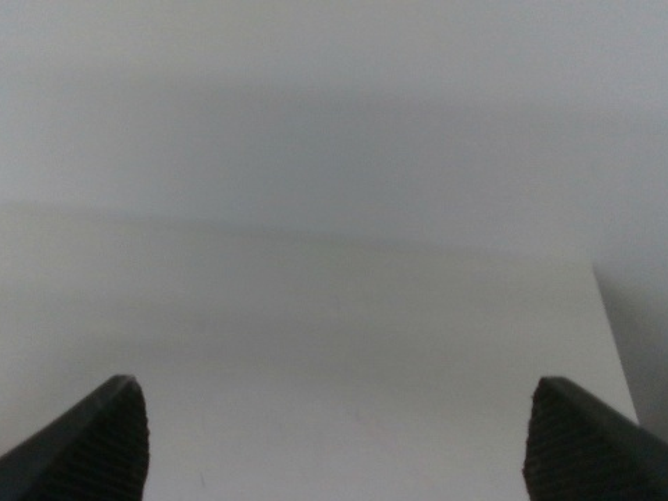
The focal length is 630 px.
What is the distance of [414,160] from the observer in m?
0.62

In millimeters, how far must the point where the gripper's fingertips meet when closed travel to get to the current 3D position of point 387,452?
404

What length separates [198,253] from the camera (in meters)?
0.66

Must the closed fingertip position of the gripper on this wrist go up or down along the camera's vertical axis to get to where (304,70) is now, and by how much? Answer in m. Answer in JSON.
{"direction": "up", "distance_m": 0.195}

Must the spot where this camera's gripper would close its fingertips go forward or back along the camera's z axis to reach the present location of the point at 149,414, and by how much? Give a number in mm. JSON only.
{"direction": "forward", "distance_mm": 391}

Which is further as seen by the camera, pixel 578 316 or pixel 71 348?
pixel 578 316

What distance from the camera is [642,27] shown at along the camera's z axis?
20.88 inches

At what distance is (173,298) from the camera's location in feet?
2.00

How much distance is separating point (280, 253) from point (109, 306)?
184 mm

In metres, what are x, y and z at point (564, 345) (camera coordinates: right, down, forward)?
(0.216, 0.089, 0.603)

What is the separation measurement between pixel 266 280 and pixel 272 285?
1.1 centimetres

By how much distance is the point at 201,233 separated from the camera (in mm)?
692

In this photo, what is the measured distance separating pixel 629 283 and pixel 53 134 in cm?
61.7

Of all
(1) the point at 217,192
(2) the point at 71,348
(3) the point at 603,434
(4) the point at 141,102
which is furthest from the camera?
(1) the point at 217,192

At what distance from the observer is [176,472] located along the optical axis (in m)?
0.47

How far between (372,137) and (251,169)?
0.13 metres

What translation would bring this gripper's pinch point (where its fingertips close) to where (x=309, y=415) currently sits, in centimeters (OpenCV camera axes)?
(-2.2, 10.5, 40.3)

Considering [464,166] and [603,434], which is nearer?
[603,434]

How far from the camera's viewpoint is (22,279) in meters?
0.61

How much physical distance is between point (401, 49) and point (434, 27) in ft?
0.11

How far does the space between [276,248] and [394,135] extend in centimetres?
18.0

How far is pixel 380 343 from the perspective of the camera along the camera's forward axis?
58.8cm

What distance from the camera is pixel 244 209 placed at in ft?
2.19

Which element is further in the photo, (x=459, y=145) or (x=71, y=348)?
(x=459, y=145)

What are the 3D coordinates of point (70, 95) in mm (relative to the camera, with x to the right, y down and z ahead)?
(-258, -152, 608)

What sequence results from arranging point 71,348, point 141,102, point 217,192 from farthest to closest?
point 217,192 → point 141,102 → point 71,348

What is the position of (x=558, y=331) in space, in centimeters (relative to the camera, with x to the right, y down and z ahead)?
(21.6, 7.8, 61.7)
